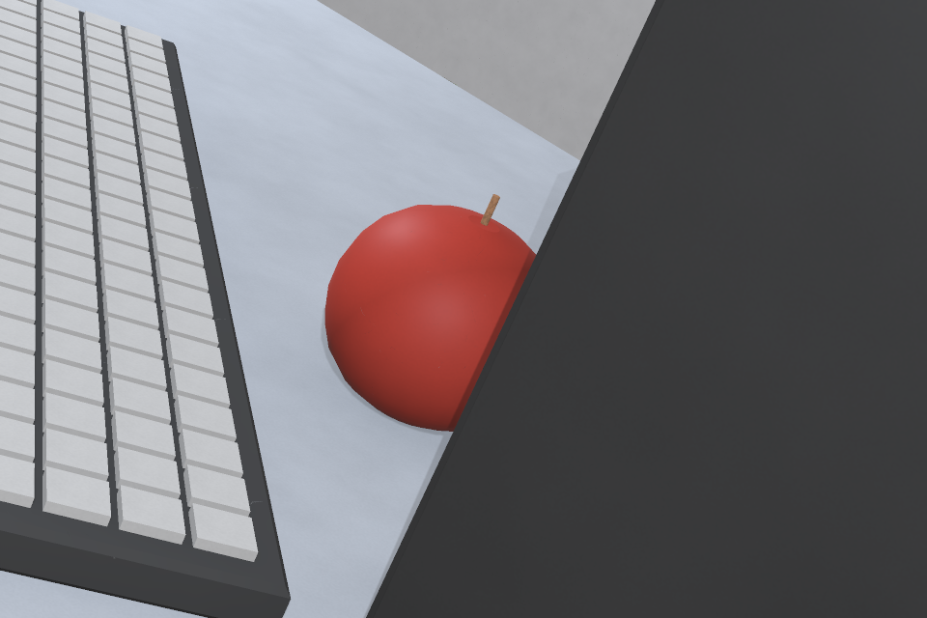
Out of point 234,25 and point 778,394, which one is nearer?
point 778,394

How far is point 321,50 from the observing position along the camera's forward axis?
3.208 feet

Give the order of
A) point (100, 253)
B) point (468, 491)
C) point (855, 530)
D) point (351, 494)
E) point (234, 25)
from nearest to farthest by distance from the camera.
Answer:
point (855, 530) < point (468, 491) < point (351, 494) < point (100, 253) < point (234, 25)

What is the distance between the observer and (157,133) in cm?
70.1

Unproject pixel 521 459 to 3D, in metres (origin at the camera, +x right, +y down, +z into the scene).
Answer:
(0.013, 0.034, 0.410)

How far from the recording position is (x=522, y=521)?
0.413 m

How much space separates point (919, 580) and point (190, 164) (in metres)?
0.389

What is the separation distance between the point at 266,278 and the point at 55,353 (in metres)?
0.164

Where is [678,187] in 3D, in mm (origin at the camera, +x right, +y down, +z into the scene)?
(45, -26, 385)

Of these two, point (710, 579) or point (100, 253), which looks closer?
point (710, 579)

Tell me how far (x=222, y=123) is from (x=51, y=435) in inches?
13.95

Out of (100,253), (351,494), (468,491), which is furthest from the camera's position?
(100,253)

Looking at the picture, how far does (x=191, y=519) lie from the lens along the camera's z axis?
46.0cm

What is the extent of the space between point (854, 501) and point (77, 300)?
25.6 cm

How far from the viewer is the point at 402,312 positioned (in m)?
0.562

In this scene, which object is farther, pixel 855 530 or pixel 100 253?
pixel 100 253

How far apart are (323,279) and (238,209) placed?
0.177 feet

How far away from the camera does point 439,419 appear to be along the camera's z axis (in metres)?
0.578

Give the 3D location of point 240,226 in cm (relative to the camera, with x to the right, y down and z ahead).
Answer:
(-8.5, -3.2, 69.8)

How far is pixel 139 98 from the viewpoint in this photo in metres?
0.733

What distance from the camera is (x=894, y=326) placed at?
0.372m

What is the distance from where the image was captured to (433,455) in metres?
0.587

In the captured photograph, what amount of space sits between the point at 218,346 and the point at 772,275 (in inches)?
9.00
